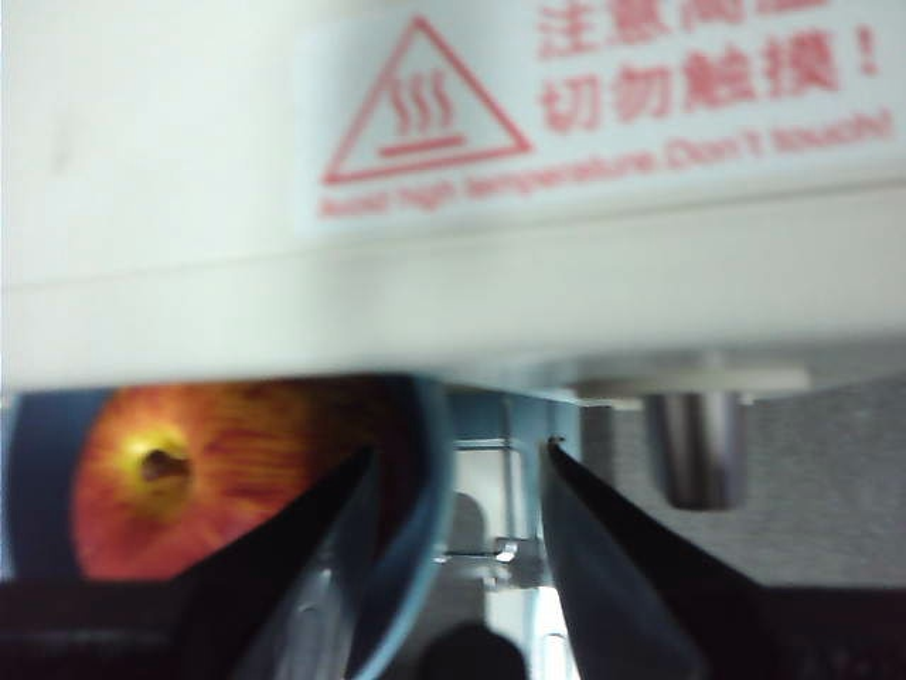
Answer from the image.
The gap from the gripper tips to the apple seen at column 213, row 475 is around 5 cm.
